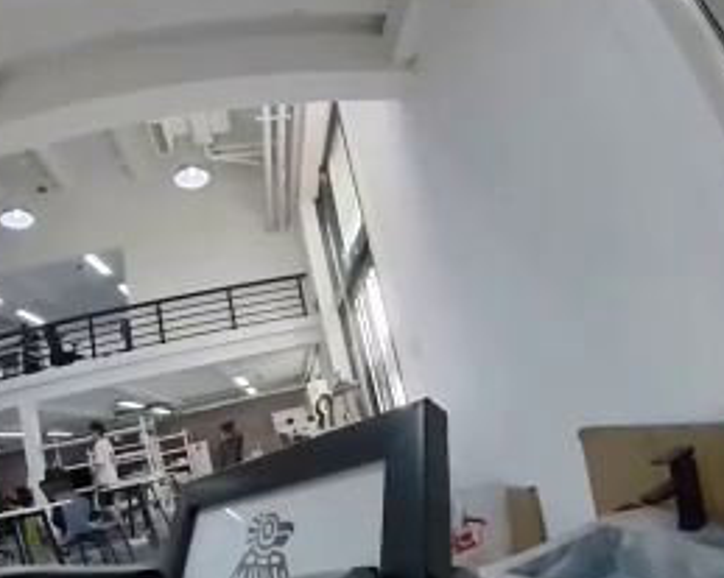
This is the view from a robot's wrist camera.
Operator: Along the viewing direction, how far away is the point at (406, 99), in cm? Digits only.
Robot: 216.8
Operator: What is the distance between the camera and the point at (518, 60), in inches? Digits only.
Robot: 48.9
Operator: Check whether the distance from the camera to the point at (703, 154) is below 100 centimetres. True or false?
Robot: true
